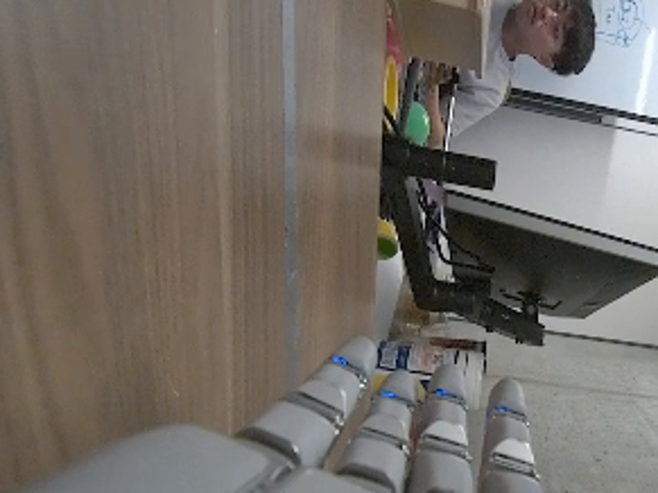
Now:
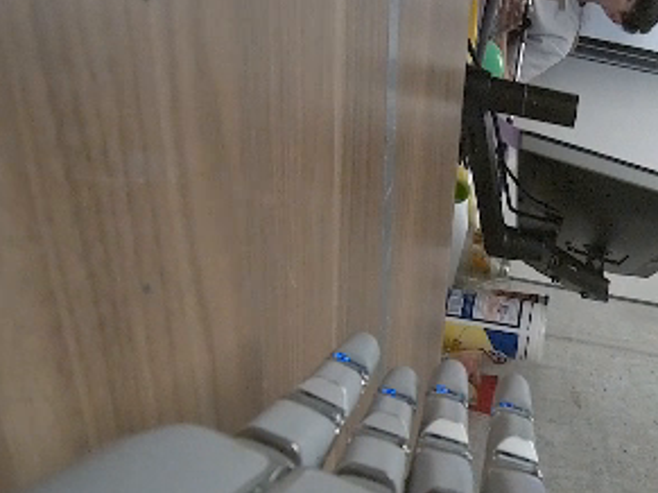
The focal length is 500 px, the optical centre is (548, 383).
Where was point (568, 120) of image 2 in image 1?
[487, 184]
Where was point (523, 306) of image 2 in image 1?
[458, 355]
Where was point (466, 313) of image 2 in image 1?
[400, 365]
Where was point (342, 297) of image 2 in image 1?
[239, 390]
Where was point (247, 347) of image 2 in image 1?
hidden
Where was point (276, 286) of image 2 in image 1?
[154, 400]
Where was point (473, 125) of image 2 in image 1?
[393, 190]
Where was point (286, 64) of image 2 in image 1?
[158, 190]
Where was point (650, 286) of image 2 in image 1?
[588, 324]
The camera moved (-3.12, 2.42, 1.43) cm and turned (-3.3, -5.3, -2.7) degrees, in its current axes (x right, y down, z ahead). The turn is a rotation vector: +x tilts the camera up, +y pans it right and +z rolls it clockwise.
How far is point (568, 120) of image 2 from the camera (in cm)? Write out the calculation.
Same point in image 1: (487, 184)
Lens distortion: small, but non-square pixels can throw off triangulation
Depth: about 61.4 cm
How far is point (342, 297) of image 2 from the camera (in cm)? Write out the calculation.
Same point in image 1: (239, 390)
Lens distortion: small, but non-square pixels can throw off triangulation
Depth: about 28.4 cm
